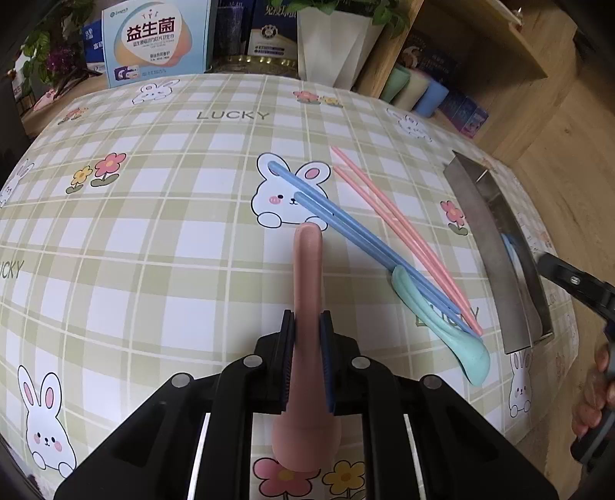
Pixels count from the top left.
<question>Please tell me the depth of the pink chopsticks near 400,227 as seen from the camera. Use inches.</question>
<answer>8.4 in</answer>
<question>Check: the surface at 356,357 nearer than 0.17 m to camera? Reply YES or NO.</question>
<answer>YES</answer>
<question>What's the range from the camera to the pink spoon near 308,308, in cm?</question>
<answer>12.8 cm</answer>
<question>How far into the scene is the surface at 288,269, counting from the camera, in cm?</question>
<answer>16.8 cm</answer>
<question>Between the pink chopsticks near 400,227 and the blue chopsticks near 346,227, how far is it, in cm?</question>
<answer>6.0 cm</answer>
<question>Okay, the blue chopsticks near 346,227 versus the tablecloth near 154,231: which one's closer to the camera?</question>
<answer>The tablecloth</answer>
